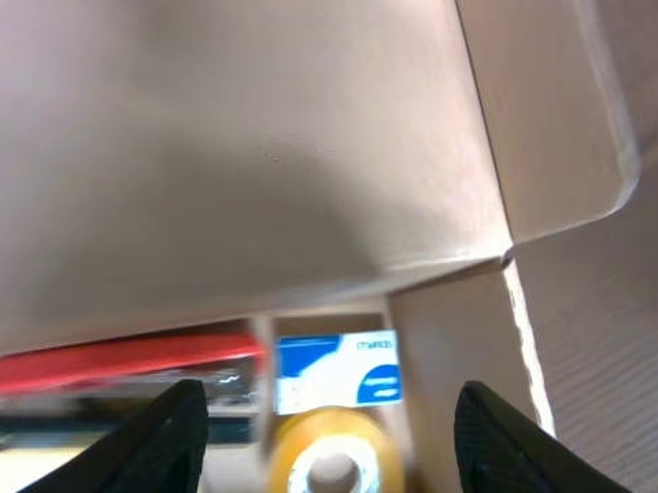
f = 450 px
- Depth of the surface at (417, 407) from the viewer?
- Around 19.2 centimetres.
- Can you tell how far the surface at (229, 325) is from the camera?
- Around 19.3 centimetres.
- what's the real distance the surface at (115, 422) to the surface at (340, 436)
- Around 8.4 centimetres.
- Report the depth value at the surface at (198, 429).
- Around 9.1 centimetres.
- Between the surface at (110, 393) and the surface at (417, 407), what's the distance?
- Around 12.3 centimetres.
